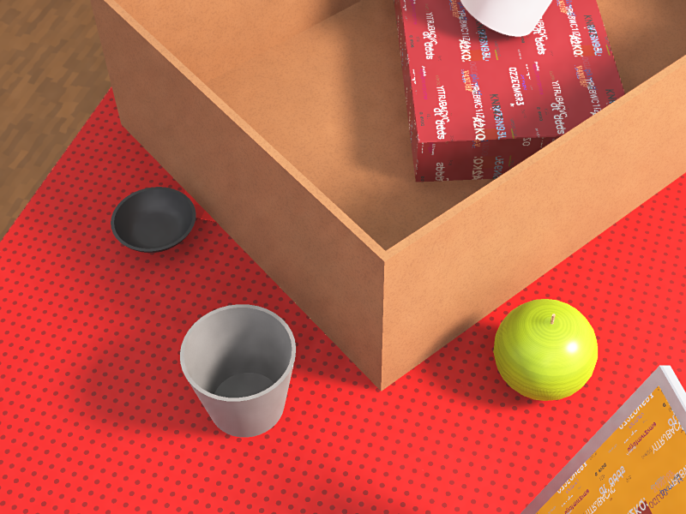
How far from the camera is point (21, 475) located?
0.81m

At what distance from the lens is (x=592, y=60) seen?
101.4cm

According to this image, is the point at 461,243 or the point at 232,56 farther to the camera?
the point at 232,56

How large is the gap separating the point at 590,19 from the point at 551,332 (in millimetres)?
399

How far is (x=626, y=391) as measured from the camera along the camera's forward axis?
851 mm

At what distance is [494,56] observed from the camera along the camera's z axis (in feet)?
3.34

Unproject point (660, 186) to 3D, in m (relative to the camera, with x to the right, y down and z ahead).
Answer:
(0.295, -0.066, 0.978)

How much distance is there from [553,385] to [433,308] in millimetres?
108

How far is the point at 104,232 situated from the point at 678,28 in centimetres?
63.7

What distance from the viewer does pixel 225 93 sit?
1.07 meters

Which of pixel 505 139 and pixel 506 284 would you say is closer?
pixel 506 284

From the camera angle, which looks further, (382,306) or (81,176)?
(81,176)

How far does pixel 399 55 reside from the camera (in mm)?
1104

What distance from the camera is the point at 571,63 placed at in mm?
1011

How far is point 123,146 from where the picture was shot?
103.1 cm

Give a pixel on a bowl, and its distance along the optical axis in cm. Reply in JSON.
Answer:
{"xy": [153, 219], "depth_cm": 96.6}

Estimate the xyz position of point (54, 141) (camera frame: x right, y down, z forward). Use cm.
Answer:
(-61.8, -24.7, 225.9)

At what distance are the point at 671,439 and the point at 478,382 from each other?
25.9 cm
